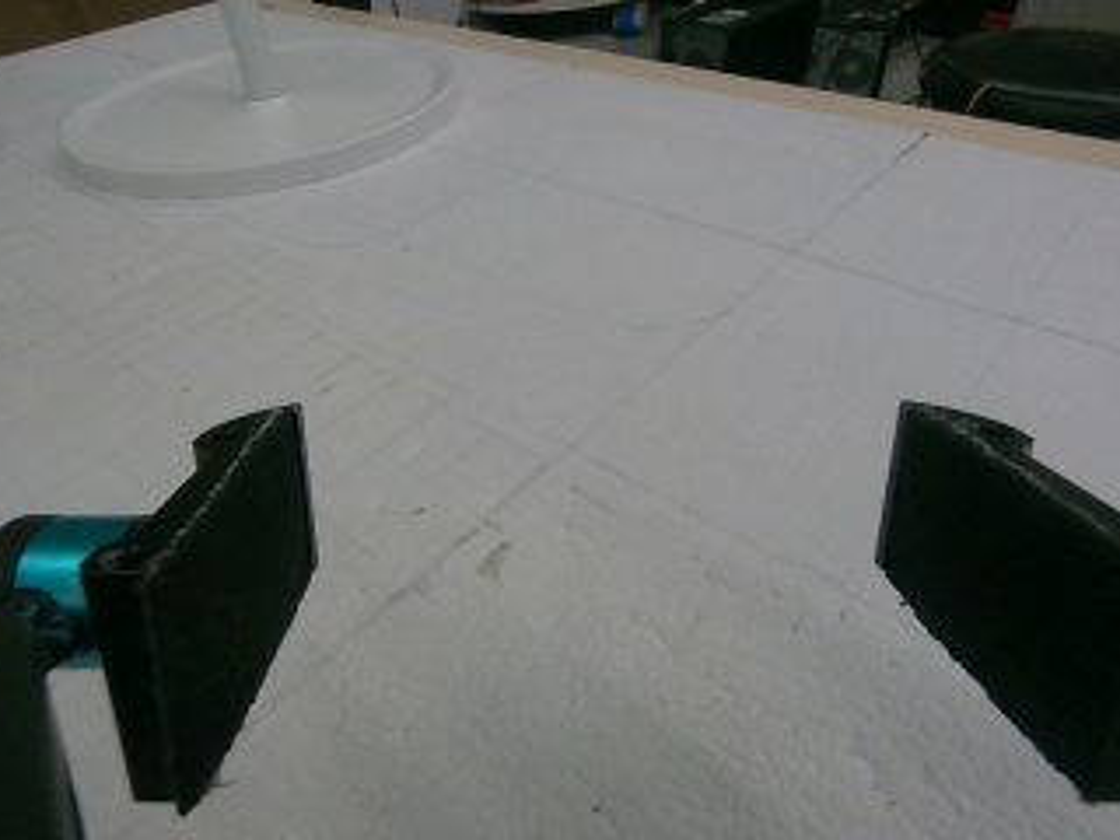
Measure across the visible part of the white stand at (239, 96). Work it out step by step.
Physical span ~ 20.4 cm
Edge pixels: (69, 121), (450, 66)
Span in the image = sqrt((450 - 69)**2 + (121 - 66)**2) = 385 px
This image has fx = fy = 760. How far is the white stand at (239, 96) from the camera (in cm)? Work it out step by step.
Distance from the camera = focal length * physical span / span in the image = 760 * 20.4 / 385 = 40.3 cm
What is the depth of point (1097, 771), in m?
0.07
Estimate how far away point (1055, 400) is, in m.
0.20
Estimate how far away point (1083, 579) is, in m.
0.07
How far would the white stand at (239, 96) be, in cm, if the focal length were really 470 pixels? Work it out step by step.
Distance from the camera = focal length * physical span / span in the image = 470 * 20.4 / 385 = 24.9 cm
